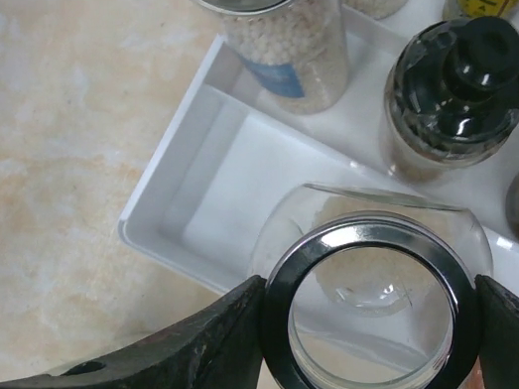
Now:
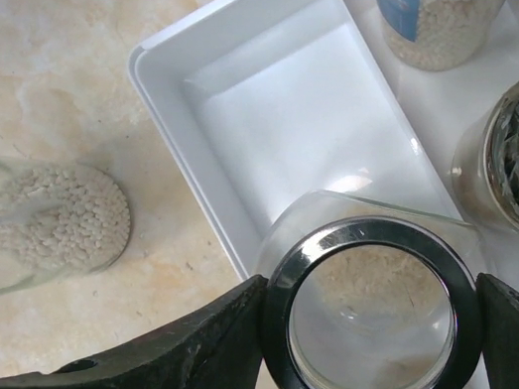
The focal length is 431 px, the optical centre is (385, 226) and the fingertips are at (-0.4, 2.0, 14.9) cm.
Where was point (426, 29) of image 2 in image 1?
[307, 84]
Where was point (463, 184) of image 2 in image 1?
[401, 167]
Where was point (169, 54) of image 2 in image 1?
[142, 213]
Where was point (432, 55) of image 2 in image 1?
[322, 97]
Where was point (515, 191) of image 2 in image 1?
[428, 141]
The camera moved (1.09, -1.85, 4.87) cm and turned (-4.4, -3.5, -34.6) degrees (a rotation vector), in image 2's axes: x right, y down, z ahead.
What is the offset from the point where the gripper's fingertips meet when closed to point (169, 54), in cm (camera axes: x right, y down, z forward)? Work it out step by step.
In image 1: (142, 213)
Lens distortion: small
Without the rotation = (142, 213) rotated by (4.4, 3.5, 34.6) degrees = (229, 56)
Shift in x = 229 − 169 = 60 px
Pixels from centre = 229 − 385 = -156 px
Depth = (focal length × move right − pixels from centre × move ahead) / shift = (431 × 1.09 − (-156) × 4.87) / 60 = (469.79 − (-759.72)) / 60 = 1229.51 / 60 = 20.5 cm
Right of the camera ≈ -10.4 cm
Down from the camera ≈ -8.3 cm
From the fingertips = (right, down, depth) − fingertips = (-10.4, -8.3, 20.5) − (-0.4, 2.0, 14.9) = (-10.0, -10.3, 5.6) cm
If I closed now, would that point be between the fingertips? no
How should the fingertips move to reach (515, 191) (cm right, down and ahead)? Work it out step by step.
In image 1: (428, 141)
Lens distortion: small
Without the rotation = (428, 141) rotated by (4.4, 3.5, 34.6) degrees = (506, 156)
Shift in y = 156 − 191 = -35 px
Pixels from centre = 156 − 226 = -70 px
Depth = (focal length × move down − pixels from centre × move ahead) / shift = (431 × (-1.85) − (-70) × 4.87) / (-35) = (-797.35 − (-340.9)) / (-35) = -456.45 / (-35) = 13.0 cm
Right of the camera = (x − centre x) × depth / focal length = (515 − 385) × 13.0 / 431 = 3.9 cm
Down from the camera = (y − centre y) × depth / focal length = (191 − 226) × 13.0 / 431 = -1.1 cm
From the fingertips = (right, down, depth) − fingertips = (3.9, -1.1, 13.0) − (-0.4, 2.0, 14.9) = (4.3, -3.1, -1.9) cm
If I closed now, would that point be between the fingertips? no
